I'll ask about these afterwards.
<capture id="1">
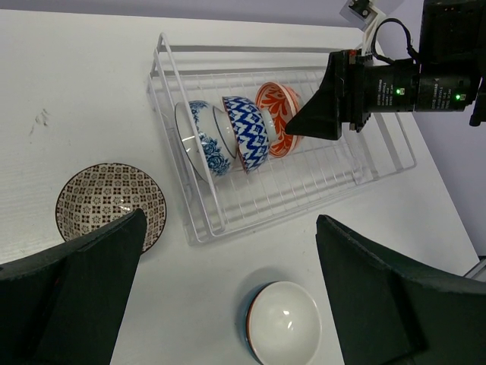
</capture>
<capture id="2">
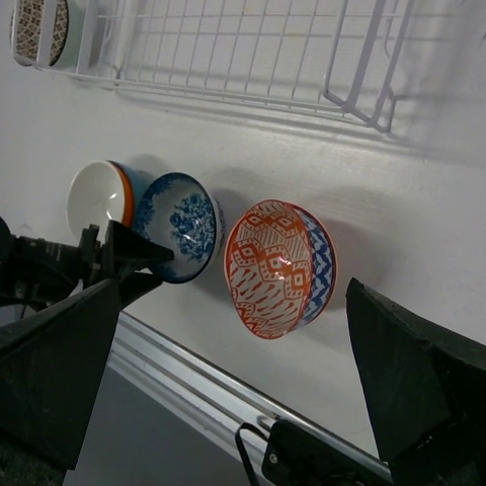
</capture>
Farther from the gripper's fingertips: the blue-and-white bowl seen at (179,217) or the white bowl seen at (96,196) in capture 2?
white bowl

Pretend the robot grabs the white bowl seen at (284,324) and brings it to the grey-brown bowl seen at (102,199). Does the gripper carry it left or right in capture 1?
left

